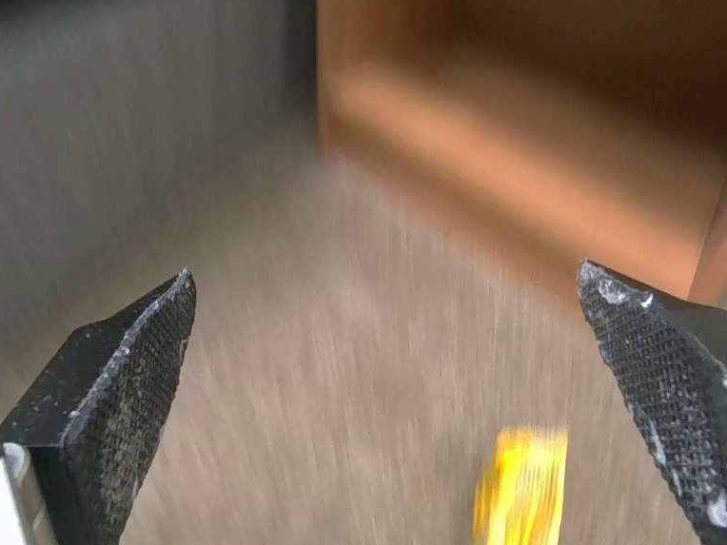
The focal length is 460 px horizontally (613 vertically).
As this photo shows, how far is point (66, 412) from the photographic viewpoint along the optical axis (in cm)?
7.5

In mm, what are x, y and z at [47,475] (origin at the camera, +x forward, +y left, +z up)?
(72, 51, -24)

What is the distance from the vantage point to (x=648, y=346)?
0.094 metres

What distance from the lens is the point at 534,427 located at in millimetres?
383

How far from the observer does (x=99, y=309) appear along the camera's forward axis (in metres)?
0.415

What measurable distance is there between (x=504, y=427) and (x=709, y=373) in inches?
12.39

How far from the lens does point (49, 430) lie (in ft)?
0.238

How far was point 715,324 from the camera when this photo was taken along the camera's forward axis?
0.087 m

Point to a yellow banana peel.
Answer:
(520, 500)

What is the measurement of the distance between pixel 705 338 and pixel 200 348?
367mm

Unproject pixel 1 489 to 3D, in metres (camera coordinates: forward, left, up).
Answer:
(0.064, 0.052, -0.023)

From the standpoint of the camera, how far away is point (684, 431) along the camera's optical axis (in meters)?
0.086

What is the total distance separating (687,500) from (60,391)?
0.114 meters

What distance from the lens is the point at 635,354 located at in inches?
3.87
